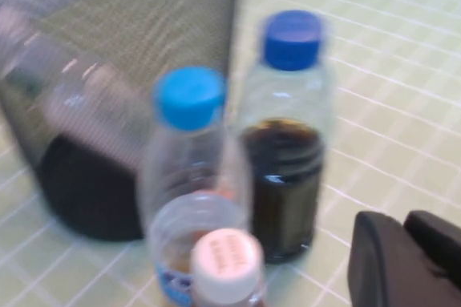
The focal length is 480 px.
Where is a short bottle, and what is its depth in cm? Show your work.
Pixel: (227, 260)
Opposite edges: (193, 279), (263, 279)
Apparent size = 263 - 193 = 70 px
Actual size ≈ 3.4 cm
Distance from the camera = focal length · actual size / apparent size = 480 · 3.4 / 70 = 23.3 cm
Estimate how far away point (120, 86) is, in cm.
32.0
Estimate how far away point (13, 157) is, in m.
0.52
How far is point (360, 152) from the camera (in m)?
0.49
